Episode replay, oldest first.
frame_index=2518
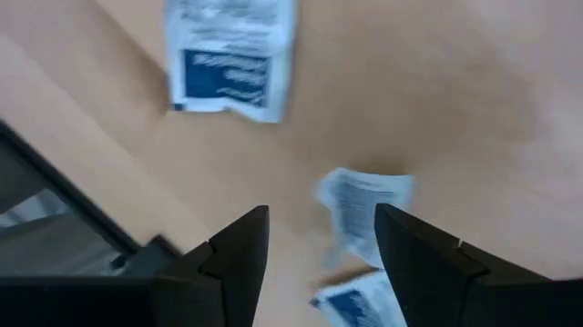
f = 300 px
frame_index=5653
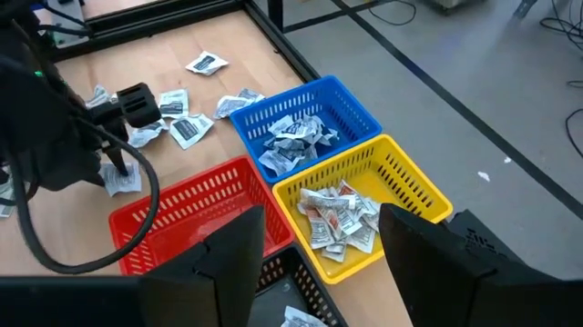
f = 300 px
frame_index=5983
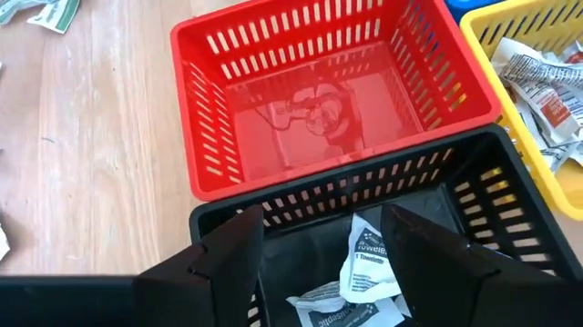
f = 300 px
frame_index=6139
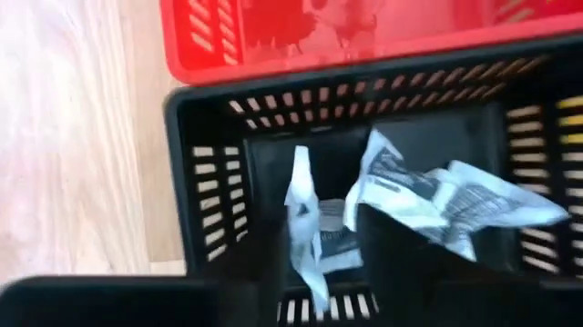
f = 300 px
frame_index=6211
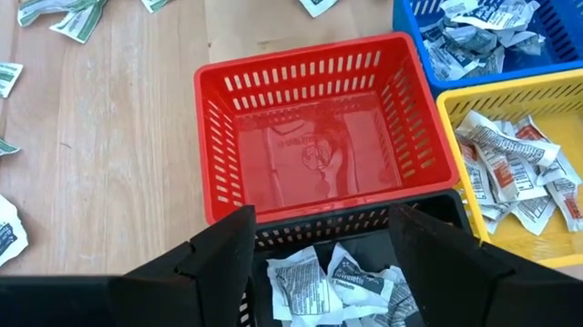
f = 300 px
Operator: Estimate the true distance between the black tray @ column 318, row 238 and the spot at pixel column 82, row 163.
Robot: Approx. 20.6 centimeters.
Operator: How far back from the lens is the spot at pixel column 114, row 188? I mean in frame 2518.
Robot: Approx. 16.0 centimeters.
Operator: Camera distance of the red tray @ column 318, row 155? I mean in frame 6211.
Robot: Approx. 23.8 centimeters.
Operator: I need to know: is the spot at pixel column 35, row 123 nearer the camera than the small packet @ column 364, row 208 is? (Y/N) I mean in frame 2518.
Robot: N.
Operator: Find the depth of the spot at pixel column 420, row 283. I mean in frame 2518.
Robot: Approx. 7.5 centimeters.
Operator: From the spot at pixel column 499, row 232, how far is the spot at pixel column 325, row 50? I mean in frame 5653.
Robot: Approx. 130.9 centimeters.
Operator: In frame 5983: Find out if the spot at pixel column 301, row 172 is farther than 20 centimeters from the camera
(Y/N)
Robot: N.
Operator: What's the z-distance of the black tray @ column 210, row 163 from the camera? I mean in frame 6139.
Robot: Approx. 12.0 centimeters.
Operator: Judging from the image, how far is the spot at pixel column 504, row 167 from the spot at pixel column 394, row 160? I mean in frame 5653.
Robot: Approx. 127.6 centimeters.
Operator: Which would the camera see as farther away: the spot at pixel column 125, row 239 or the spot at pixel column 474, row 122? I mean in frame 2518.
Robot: The spot at pixel column 125, row 239.
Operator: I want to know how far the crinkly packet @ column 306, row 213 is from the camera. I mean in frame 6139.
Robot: Approx. 13.1 centimeters.
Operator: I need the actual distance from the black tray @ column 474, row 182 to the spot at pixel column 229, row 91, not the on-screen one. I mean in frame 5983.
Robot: Approx. 17.0 centimeters.
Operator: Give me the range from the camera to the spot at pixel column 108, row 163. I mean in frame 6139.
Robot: Approx. 16.2 centimeters.
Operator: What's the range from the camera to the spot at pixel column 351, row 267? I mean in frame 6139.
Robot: Approx. 14.5 centimeters.
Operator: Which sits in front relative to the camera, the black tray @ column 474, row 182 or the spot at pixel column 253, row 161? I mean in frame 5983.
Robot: The black tray @ column 474, row 182.
